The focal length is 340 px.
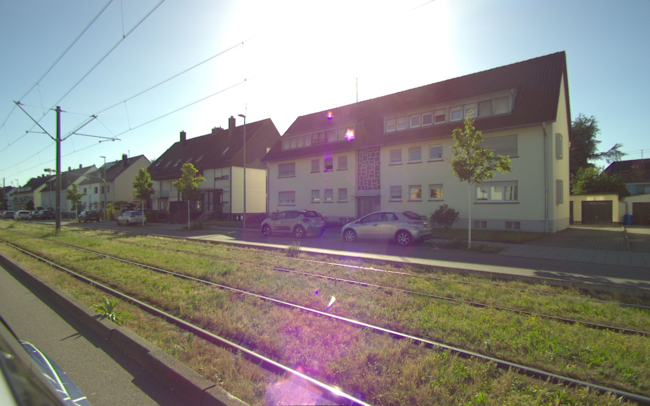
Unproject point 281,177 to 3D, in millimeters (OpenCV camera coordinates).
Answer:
(-3779, -2277, 33022)

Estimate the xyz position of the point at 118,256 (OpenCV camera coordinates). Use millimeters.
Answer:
(-6536, 1736, 10989)

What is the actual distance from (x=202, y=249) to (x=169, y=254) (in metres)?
1.54

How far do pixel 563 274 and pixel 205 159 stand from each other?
4153 centimetres

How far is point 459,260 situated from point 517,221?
11.9 m

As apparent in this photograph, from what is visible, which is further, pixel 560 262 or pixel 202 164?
pixel 202 164

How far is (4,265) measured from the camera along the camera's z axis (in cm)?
924

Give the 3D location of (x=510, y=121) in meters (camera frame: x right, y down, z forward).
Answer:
(11.03, -4.50, 19.52)

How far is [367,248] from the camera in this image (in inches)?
545

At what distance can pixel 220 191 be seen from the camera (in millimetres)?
38830

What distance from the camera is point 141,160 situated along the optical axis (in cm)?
6382

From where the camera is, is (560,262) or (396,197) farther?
(396,197)

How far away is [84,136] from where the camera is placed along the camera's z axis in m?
20.1

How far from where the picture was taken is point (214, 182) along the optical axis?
4051cm

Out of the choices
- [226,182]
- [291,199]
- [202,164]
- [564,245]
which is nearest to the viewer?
[564,245]

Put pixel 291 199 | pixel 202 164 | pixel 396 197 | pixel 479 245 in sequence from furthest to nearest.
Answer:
pixel 202 164
pixel 291 199
pixel 396 197
pixel 479 245

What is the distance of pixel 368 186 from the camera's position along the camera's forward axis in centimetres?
2670

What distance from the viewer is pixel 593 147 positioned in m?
43.0

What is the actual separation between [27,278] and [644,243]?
69.7 feet

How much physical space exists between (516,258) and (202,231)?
21.3m

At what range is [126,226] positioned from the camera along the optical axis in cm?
3321

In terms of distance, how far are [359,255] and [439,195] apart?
58.1 feet
